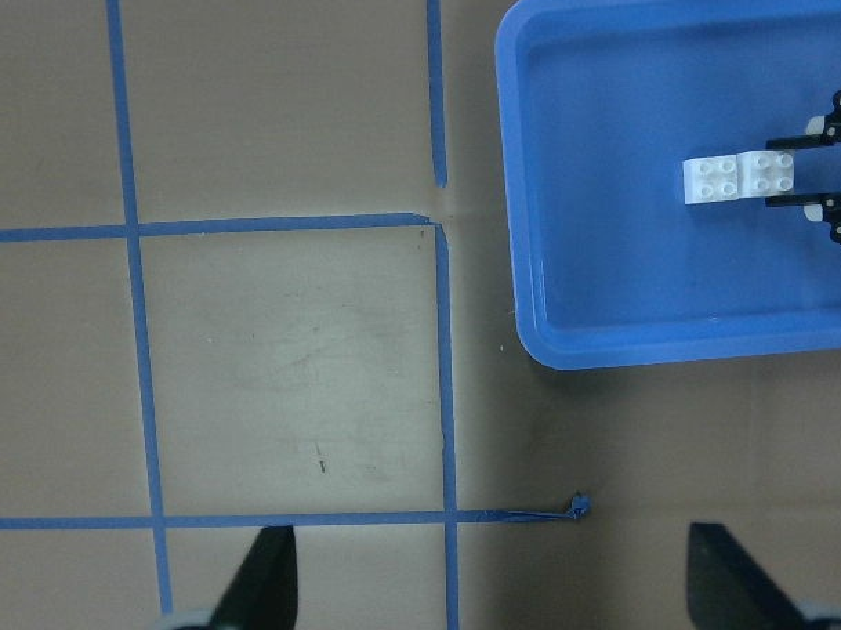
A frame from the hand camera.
Q1. How far do I need to slide sideways to line up with the block at column 710, row 177 (millimeters)? Roughly is fine.
A1. 175 mm to the right.

Q2. how far to the rectangular blue plastic tray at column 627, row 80 from the fingertips
Measure in millimeters. Roughly is fine.
A2. About 400 mm.

Q3. Distance the end effector must still advance to draw even with the block at column 710, row 177 (millimeters)? Roughly is fine.
A3. About 314 mm.

Q4. Up or down in the image to point at the block at column 710, row 177?
A4. Up.

